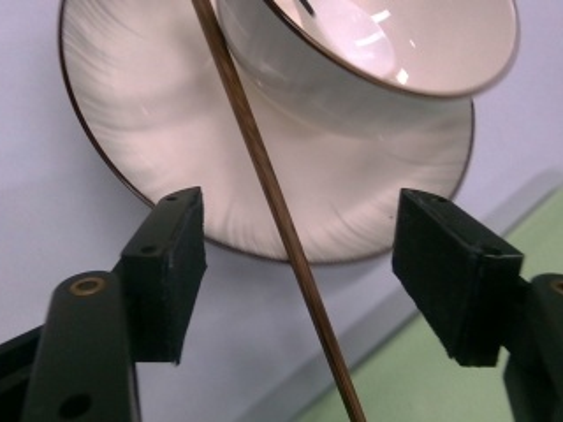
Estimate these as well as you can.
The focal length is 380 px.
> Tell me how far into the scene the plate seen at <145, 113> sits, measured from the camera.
From the lens, the plate seen at <145, 113> is about 15.5 cm away.
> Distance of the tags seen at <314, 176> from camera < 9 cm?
I can't tell, because I don't see any tags.
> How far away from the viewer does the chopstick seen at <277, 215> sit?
The camera's distance to the chopstick seen at <277, 215> comes out to 13.4 cm.
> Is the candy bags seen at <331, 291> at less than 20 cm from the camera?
I don't see any candy bags in this image.
